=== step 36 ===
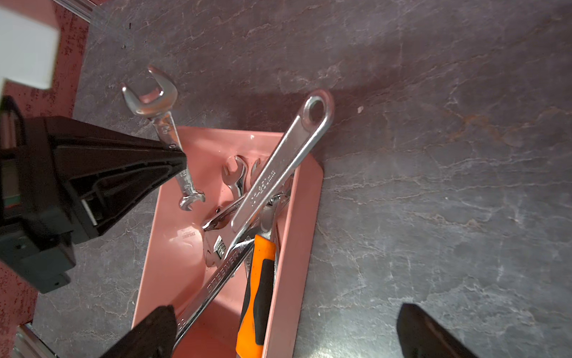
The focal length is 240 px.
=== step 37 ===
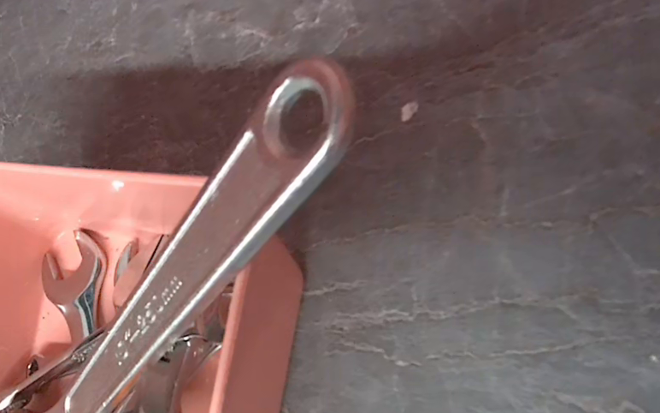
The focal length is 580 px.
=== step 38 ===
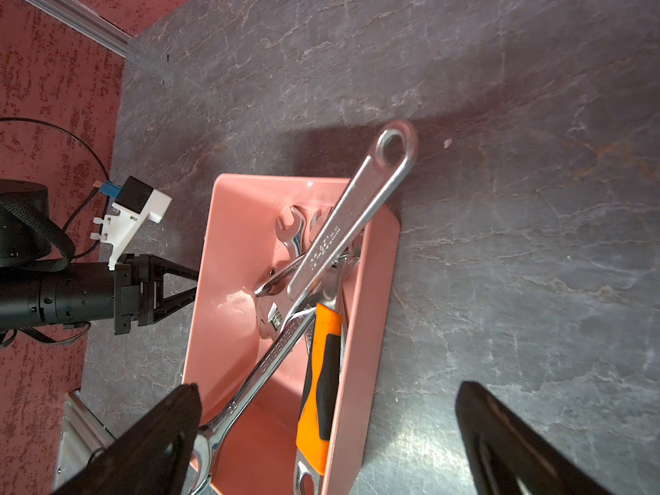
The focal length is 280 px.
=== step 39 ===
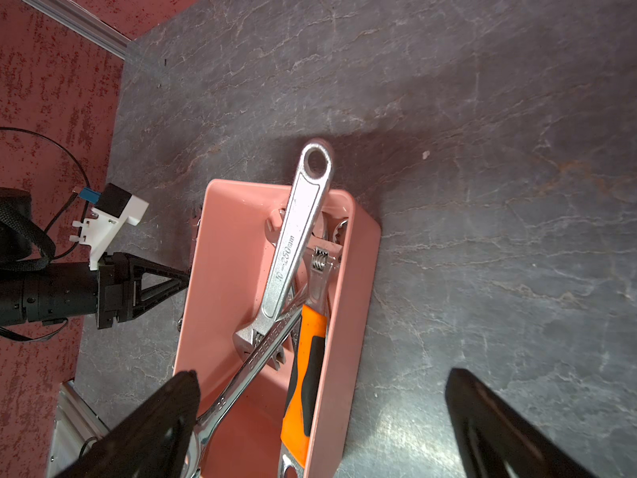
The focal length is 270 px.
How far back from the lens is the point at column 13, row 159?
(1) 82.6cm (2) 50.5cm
(2)
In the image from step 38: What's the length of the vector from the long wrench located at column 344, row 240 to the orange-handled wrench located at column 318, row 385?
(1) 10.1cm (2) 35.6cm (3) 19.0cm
(1)
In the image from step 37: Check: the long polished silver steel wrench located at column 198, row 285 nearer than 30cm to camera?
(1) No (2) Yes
(2)
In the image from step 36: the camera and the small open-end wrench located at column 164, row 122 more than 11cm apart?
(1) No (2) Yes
(2)
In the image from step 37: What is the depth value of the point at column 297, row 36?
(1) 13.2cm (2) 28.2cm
(2)
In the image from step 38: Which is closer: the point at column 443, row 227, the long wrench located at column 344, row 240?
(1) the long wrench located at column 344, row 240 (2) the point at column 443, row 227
(1)
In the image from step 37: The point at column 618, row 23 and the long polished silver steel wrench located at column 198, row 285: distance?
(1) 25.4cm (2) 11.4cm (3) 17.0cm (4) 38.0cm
(3)
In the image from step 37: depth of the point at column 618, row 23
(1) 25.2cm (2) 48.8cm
(1)
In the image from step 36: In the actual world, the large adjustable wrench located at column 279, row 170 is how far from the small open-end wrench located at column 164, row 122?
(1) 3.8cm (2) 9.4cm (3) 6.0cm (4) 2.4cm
(2)
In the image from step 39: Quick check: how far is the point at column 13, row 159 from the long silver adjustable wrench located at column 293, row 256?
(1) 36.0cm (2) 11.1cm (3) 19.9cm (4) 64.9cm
(4)
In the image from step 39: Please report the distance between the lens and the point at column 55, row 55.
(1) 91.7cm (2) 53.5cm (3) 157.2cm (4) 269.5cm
(2)
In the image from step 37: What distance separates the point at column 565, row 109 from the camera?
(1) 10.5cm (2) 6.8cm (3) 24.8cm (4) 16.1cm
(3)
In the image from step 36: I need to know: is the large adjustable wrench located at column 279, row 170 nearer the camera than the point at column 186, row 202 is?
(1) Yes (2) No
(1)
